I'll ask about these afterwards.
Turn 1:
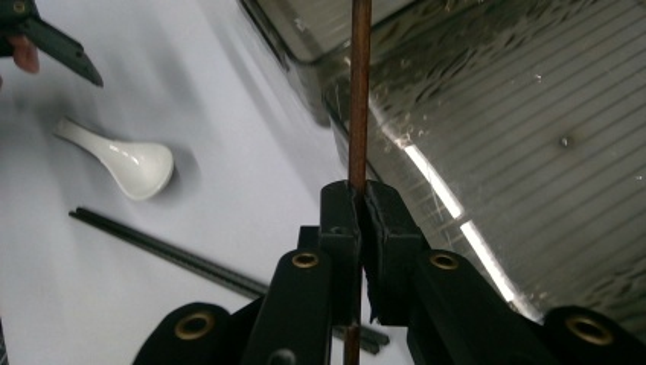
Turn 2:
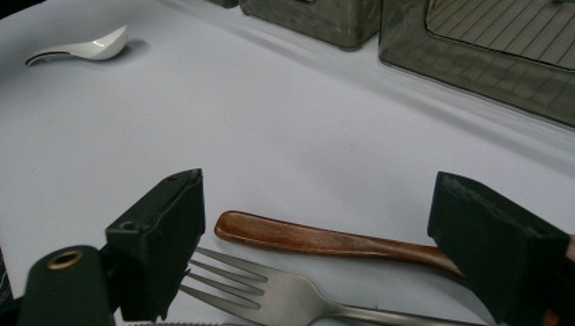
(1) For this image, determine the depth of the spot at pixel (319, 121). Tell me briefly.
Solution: I'd estimate 19.3 cm.
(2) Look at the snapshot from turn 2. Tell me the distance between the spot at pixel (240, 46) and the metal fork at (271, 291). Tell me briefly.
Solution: It's about 21.7 cm.
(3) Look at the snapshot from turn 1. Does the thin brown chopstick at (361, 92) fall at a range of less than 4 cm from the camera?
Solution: no
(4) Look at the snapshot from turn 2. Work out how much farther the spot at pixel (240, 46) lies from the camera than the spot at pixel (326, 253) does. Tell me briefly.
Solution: The gap is 13.5 cm.
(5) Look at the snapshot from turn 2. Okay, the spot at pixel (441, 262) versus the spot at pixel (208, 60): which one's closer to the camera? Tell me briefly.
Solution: Closer: the spot at pixel (441, 262)
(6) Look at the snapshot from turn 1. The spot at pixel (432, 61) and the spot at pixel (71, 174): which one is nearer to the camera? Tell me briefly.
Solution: Going with the spot at pixel (432, 61).
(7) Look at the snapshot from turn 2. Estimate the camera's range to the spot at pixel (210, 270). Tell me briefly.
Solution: Depth: 14.2 cm.
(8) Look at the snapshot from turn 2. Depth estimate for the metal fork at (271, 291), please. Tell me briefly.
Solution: 13.0 cm or so.
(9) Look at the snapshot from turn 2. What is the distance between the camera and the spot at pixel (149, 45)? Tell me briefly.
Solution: Looks like 30.5 cm.
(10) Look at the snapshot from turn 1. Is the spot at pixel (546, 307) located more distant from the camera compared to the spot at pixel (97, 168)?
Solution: no
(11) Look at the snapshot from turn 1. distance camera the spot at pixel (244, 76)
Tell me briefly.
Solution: I'd estimate 26.5 cm.
